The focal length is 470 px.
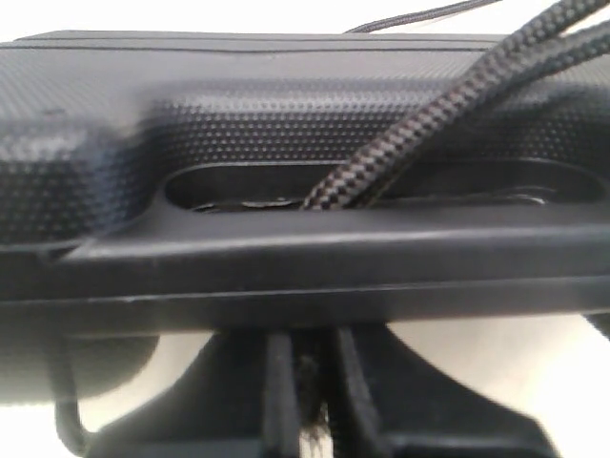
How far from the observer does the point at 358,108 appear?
9.2 cm

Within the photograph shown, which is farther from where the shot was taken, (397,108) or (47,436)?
(47,436)

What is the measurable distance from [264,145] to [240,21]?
27.5 centimetres

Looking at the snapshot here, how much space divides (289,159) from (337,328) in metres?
0.034

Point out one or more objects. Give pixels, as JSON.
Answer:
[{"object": "braided black cord", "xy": [419, 125]}]

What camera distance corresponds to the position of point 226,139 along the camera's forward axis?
0.299ft

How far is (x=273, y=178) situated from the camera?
0.095 metres

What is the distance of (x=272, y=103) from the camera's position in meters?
0.091

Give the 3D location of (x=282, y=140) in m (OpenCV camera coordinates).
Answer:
(-0.004, -0.013, 0.092)

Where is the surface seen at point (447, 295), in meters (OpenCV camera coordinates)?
(0.026, 0.016, 0.085)

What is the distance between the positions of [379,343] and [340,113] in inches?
1.72

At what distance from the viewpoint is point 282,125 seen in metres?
0.091

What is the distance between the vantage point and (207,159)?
0.303 ft

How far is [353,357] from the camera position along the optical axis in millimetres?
79

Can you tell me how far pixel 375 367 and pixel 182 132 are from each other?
55 mm

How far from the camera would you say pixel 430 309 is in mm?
87

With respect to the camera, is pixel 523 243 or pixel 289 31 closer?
pixel 523 243
